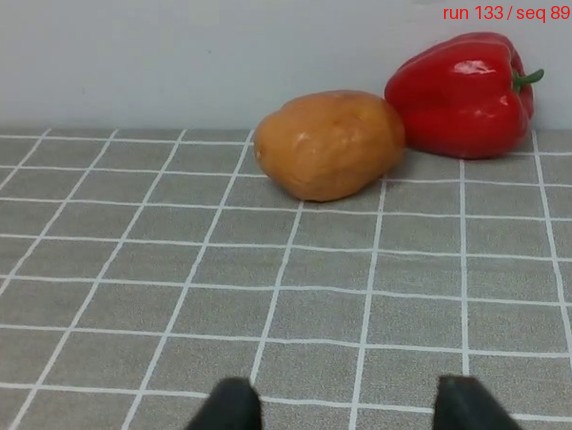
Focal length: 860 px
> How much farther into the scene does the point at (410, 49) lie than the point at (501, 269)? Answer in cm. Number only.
12.1
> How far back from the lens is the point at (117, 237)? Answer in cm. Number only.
48.5
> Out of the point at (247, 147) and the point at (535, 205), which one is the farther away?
point at (247, 147)
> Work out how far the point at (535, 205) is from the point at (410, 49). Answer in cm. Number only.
13.8
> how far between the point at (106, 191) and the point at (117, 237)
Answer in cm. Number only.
5.4
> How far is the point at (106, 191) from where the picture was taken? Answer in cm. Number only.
52.9
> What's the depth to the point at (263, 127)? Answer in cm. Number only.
49.3
